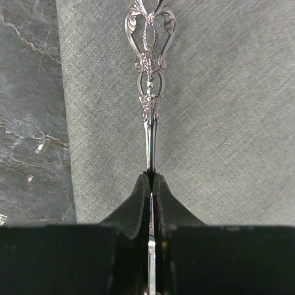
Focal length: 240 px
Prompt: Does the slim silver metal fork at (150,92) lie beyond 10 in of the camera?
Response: no

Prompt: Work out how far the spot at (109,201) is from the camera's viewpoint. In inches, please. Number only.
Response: 6.9

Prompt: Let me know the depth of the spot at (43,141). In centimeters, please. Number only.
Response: 14.5

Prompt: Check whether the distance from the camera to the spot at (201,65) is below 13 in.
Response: yes

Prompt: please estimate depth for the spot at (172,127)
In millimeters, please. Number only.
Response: 162

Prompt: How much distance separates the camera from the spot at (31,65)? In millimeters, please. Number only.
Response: 127

